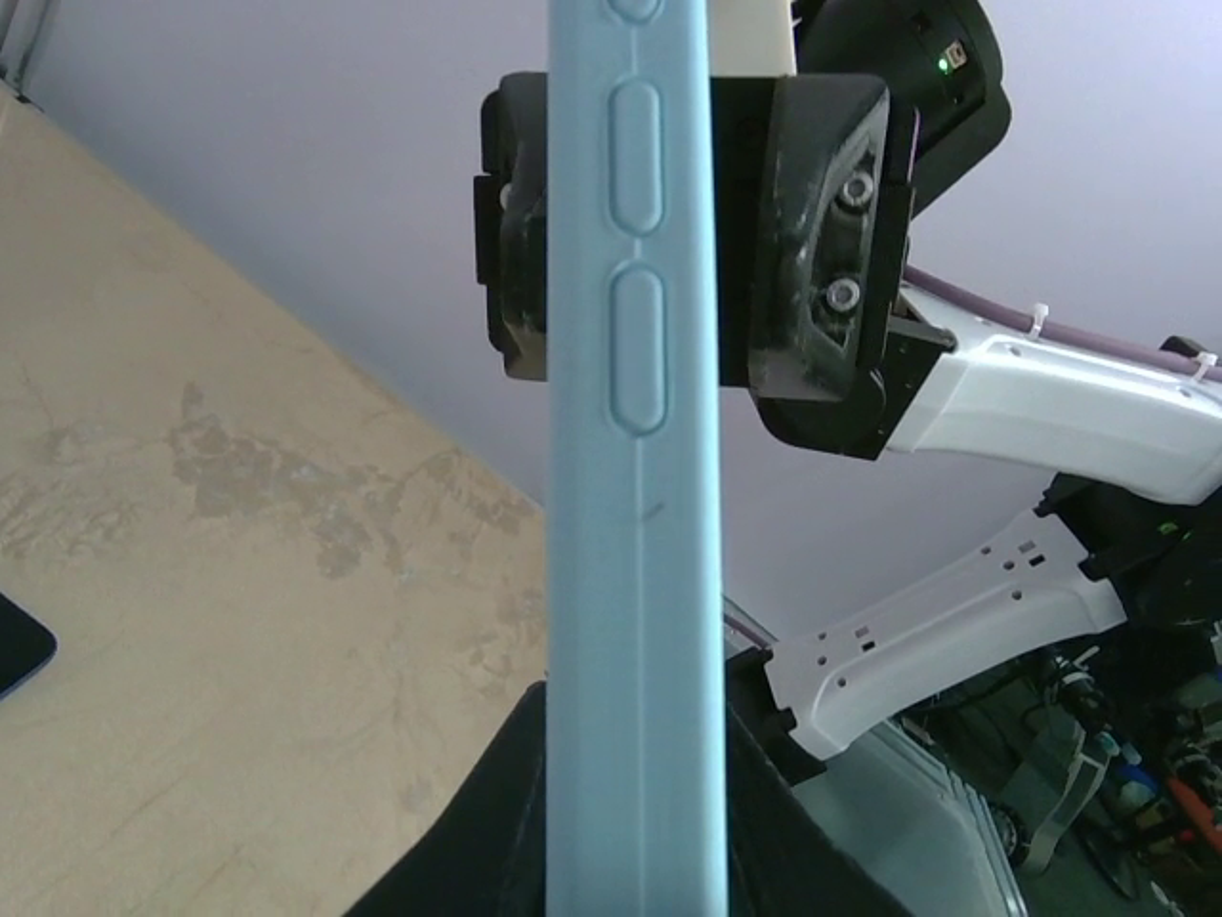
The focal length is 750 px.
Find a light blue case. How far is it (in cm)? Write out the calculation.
Position in the image: (634, 501)
Edges: (552, 458), (716, 458)
Size in pixels = 716 - 552 = 164 px
Actual size ≈ 1.2 cm
Distance = focal length · actual size / size in pixels = 750 · 1.2 / 164 = 5.5 cm
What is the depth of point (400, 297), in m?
0.705
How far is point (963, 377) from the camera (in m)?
0.290
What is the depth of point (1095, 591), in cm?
39.8
